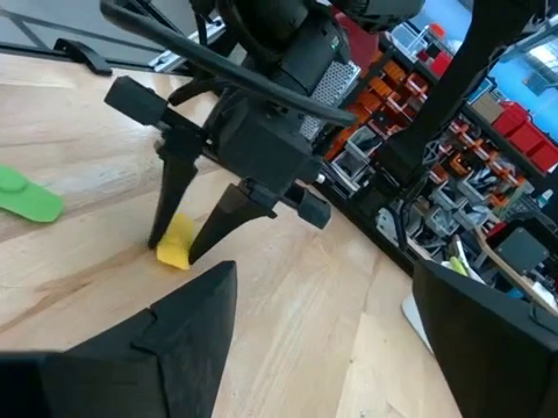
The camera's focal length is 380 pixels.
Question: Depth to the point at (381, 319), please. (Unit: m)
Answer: 0.443 meters

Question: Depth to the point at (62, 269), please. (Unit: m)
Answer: 0.225 meters

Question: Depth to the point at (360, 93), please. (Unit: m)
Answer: 2.492 meters

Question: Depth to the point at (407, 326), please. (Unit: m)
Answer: 0.472 meters

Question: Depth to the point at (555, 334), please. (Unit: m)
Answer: 0.062 meters

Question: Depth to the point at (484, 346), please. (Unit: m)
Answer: 0.073 meters

